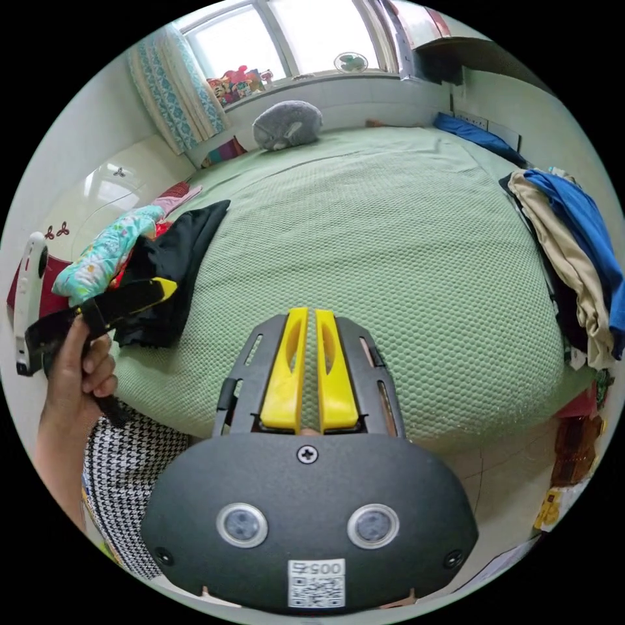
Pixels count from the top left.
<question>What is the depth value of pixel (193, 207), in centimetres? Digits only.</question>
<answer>60.8</answer>
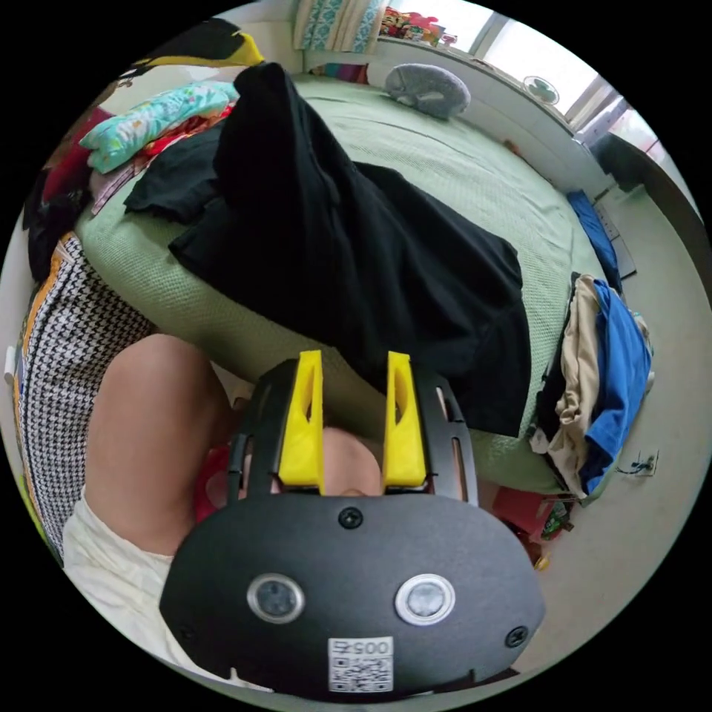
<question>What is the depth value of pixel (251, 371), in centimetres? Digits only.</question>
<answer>25.3</answer>
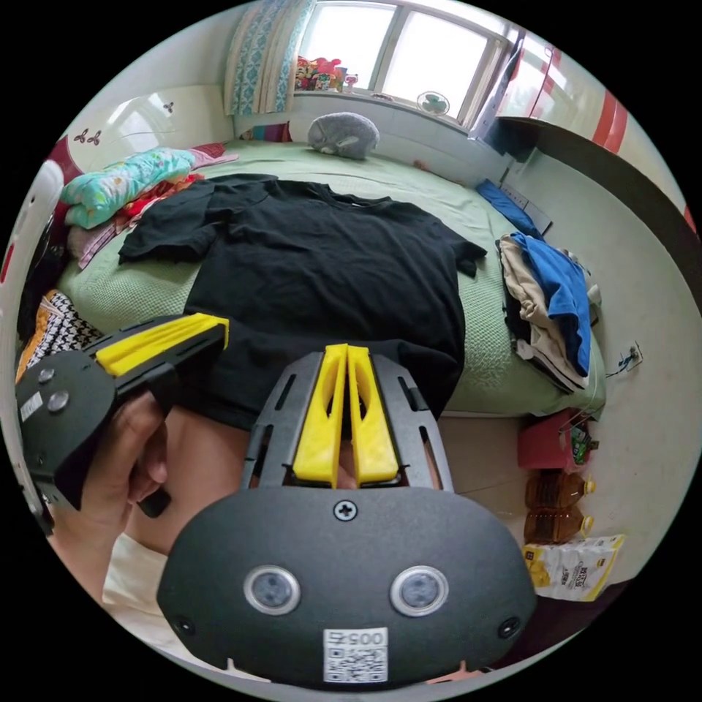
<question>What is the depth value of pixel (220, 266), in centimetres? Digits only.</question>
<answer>28.7</answer>
